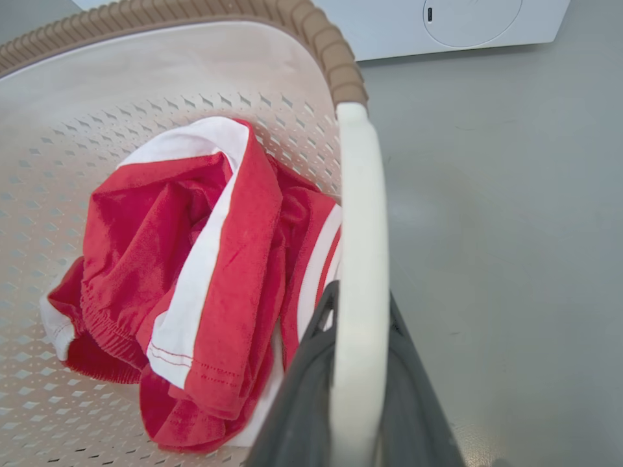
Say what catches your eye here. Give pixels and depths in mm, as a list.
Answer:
- basket (0,194): 233 mm

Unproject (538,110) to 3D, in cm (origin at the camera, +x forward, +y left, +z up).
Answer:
(37.2, -29.2, 15.9)

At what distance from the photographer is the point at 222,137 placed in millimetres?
189

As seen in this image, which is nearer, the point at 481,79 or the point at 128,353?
the point at 128,353

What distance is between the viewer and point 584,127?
0.35 meters

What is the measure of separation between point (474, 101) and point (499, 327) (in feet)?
0.97

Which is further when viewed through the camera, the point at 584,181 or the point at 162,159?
the point at 584,181

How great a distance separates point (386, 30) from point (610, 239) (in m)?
0.37

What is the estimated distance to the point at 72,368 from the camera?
237 mm

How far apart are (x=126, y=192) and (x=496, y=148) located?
1.319 feet

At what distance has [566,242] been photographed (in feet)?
1.07

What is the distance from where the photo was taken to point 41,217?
0.25 meters

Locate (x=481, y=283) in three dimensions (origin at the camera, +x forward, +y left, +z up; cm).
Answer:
(34.4, -19.5, -5.8)

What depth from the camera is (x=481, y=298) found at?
340mm

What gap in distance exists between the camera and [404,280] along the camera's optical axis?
0.38 meters

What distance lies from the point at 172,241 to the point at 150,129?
76mm

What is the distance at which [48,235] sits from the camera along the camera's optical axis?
0.843ft

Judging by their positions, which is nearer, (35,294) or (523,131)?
(35,294)
